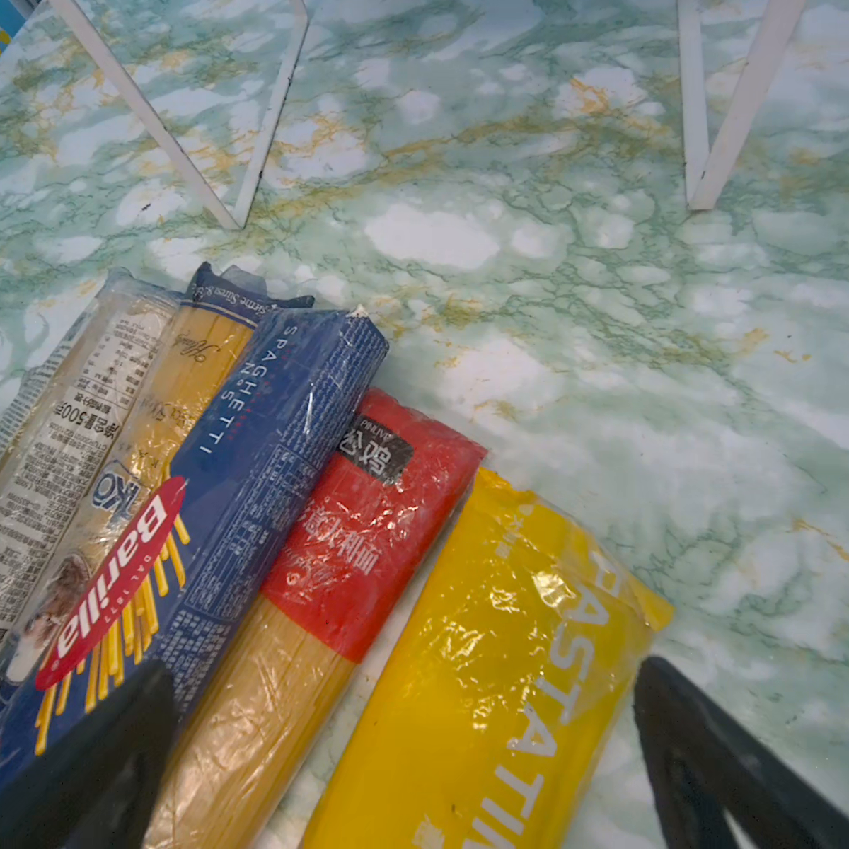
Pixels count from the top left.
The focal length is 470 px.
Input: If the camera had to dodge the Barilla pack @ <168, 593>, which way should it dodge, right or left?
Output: right
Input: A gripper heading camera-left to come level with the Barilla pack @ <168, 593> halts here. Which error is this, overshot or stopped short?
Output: stopped short
